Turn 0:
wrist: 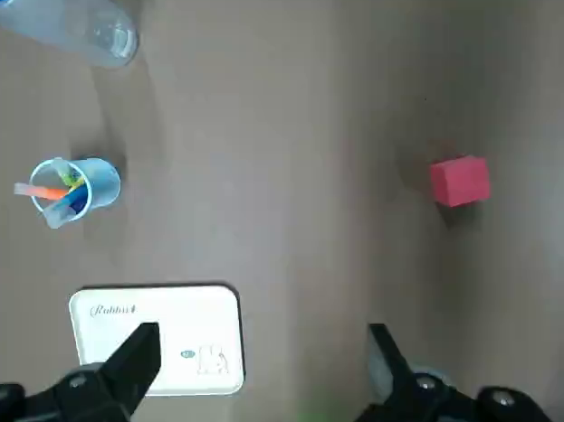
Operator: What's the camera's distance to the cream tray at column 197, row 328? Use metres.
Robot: 0.638
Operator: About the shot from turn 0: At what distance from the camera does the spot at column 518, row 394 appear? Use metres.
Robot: 0.088
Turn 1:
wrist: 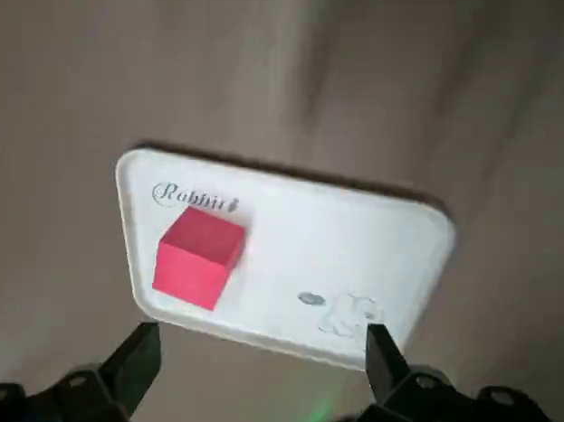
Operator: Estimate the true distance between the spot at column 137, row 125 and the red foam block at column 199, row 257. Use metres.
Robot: 0.127
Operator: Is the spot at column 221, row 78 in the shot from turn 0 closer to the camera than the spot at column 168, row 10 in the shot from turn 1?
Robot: No
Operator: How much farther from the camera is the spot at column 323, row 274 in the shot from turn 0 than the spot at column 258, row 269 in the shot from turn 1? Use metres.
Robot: 0.247
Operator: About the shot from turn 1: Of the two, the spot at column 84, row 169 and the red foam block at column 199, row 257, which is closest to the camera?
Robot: red foam block at column 199, row 257
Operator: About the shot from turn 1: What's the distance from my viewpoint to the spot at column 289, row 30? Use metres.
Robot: 0.247
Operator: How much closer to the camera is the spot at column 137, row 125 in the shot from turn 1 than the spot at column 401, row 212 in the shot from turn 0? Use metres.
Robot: 0.278
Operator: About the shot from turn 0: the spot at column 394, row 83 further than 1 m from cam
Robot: No
